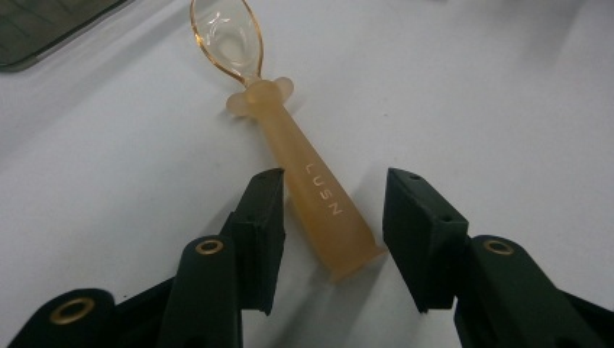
depth of the spot at (351, 87)
A rough figure will do. Tell me briefly. Looks like 0.14 m.
Please report how much more distance separates the camera from the spot at (54, 48) than from the spot at (390, 179). A rough figure will do. Answer in a sentence. The spot at (54, 48) is 0.04 m farther back.
please estimate depth for the amber spoon at (309, 174)
A rough figure will do. Answer in a sentence. That's 0.11 m.
Is it more than 0.06 m from the camera to the spot at (355, 318)? yes
Let me know the depth of the spot at (301, 299). A rough figure will do. Tell me briefly. About 0.10 m from the camera.
what is distance of the spot at (78, 181) to the camera
A rough figure will do. Tell me briefly. Estimated at 0.11 m.
